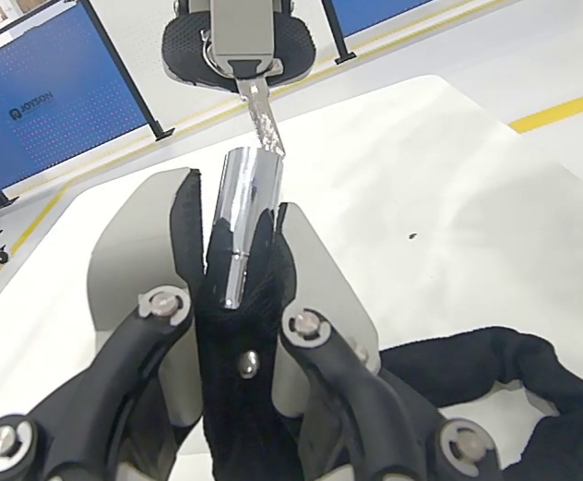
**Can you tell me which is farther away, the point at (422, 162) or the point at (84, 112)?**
The point at (84, 112).

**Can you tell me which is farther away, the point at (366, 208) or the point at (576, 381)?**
The point at (366, 208).

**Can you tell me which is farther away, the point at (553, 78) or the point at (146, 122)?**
The point at (146, 122).

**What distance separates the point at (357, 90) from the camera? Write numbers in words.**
Eight feet.

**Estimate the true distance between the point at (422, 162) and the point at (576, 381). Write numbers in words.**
One foot.

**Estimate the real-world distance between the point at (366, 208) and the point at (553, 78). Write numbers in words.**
Six feet.

